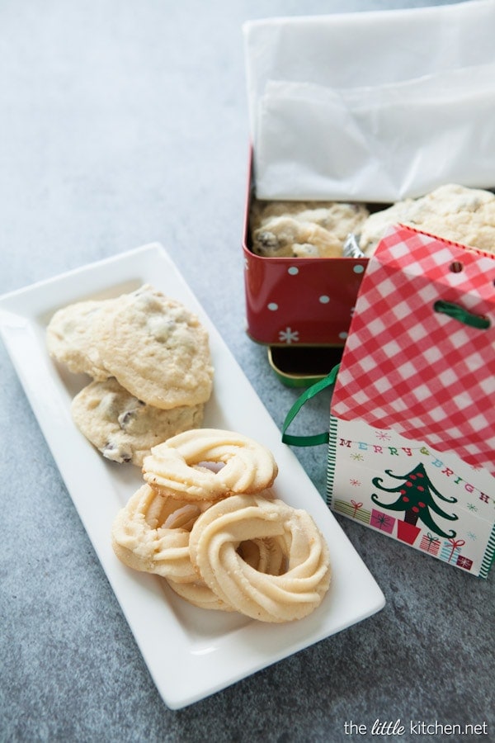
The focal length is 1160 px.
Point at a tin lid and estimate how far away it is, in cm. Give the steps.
Pixel: (303, 363)
Edges: (271, 366), (340, 359)
Size in pixels = √((340 − 271)² + (366 − 359)²) = 69 px
Physical size ≈ 4.1 cm
Distance = focal length × physical size / size in pixels = 1160 × 4.1 / 69 = 68.9 cm
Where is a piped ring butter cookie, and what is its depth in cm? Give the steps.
Pixel: (247, 579)
Edges: (197, 519), (322, 595)
Size in pixels = √((322 − 197)² + (595 − 519)²) = 146 px
Physical size ≈ 7.1 cm
Distance = focal length × physical size / size in pixels = 1160 × 7.1 / 146 = 56.4 cm
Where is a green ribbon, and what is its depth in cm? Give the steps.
Pixel: (299, 405)
Edges: (294, 446), (337, 364)
Size in pixels = √((337 − 294)² + (446 − 364)²) = 93 px
Physical size ≈ 4.8 cm
Distance = focal length × physical size / size in pixels = 1160 × 4.8 / 93 = 59.9 cm
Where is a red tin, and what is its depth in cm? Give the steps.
Pixel: (299, 295)
Edges: (244, 263), (348, 324)
Size in pixels = √((348 − 244)² + (324 − 263)²) = 121 px
Physical size ≈ 6.6 cm
Distance = focal length × physical size / size in pixels = 1160 × 6.6 / 121 = 63.3 cm
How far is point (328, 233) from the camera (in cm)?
65.1
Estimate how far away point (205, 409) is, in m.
0.64
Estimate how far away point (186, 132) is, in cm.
83.6
